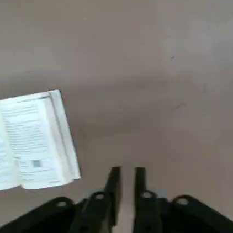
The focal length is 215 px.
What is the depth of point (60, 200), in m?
0.104
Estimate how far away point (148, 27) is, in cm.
46.3
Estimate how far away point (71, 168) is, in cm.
55.3
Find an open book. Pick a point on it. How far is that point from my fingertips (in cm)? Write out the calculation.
Where the fingertips would meet: pixel (129, 176), depth ~ 15.6 cm
Open book: pixel (19, 139), depth ~ 54.2 cm
Ahead = object depth - fingertip depth = 54.2 - 15.6 = 38.6 cm
Right of the fingertips ~ -30.1 cm
Down from the fingertips ~ 4.2 cm
Distance = sqrt(ahead**2 + right**2 + down**2) = sqrt(38.6**2 + (-30.1)**2 + 4.2**2) = 49.1 cm
